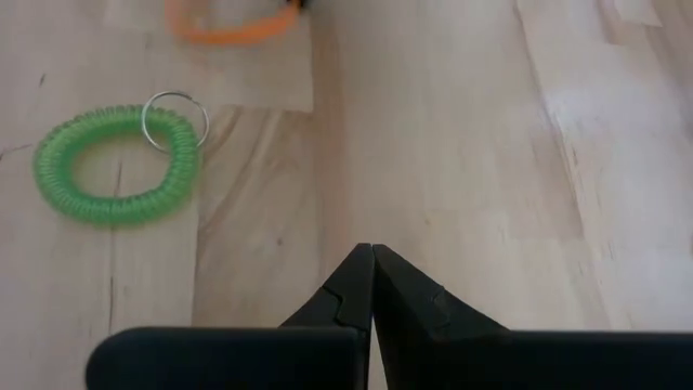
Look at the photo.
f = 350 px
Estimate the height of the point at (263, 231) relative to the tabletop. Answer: 0.0 inches
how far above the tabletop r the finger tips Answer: 1.4 inches
